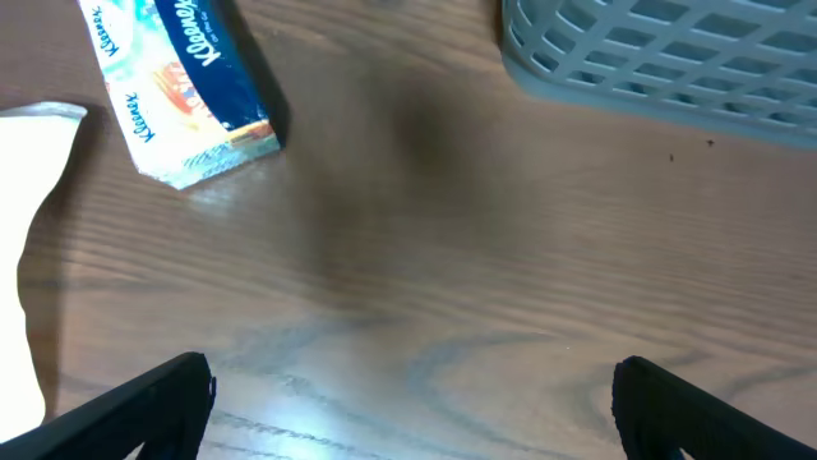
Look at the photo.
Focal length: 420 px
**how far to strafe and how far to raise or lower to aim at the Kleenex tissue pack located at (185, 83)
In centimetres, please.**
left by 12.4 cm; up by 4.5 cm

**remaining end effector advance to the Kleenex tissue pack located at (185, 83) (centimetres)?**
16.8 cm

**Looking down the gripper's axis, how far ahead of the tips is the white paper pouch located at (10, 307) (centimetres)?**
10.9 cm

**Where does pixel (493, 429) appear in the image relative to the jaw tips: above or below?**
below

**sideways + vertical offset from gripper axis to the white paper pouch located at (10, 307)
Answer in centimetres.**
left by 21.5 cm; down by 6.2 cm

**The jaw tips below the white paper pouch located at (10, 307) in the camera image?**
yes

